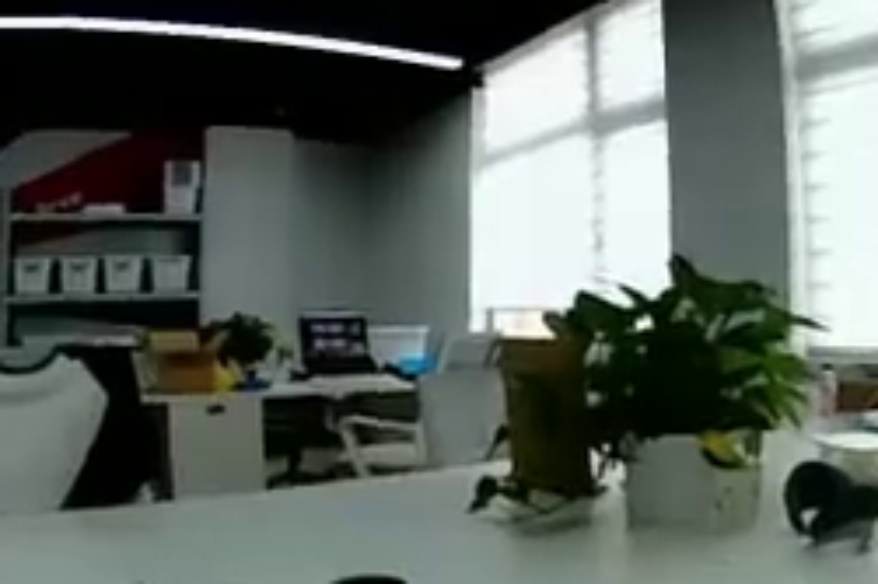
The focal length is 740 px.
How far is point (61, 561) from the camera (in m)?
0.753
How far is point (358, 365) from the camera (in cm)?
348.8
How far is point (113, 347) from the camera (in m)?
1.168
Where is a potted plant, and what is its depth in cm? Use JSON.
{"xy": [694, 372], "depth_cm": 94.5}
